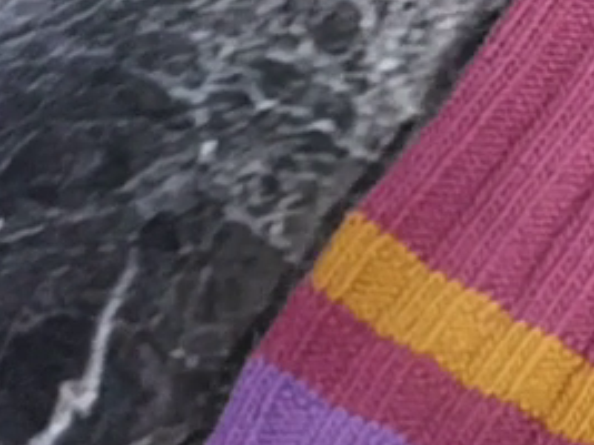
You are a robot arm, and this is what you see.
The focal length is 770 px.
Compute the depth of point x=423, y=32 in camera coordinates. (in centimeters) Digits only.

9.6

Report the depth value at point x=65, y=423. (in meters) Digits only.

0.101

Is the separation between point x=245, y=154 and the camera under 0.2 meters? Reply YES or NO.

YES.

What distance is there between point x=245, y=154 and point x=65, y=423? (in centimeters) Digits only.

4.5

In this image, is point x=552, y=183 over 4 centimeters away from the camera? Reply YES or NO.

YES.

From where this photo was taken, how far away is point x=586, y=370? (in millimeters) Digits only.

84

